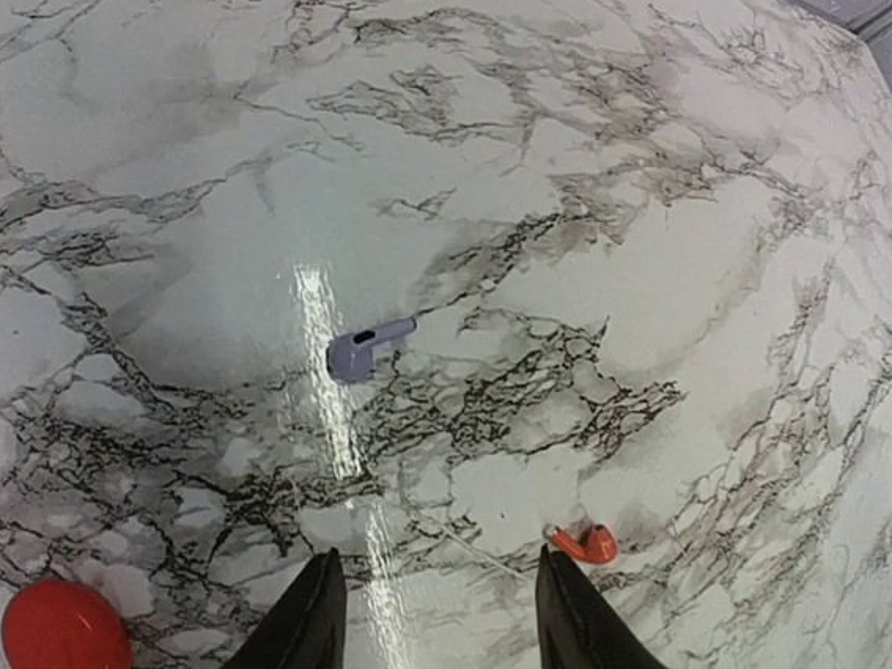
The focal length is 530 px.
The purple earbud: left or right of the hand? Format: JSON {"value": "left"}
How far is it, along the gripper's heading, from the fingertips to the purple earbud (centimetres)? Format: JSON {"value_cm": 9.8}
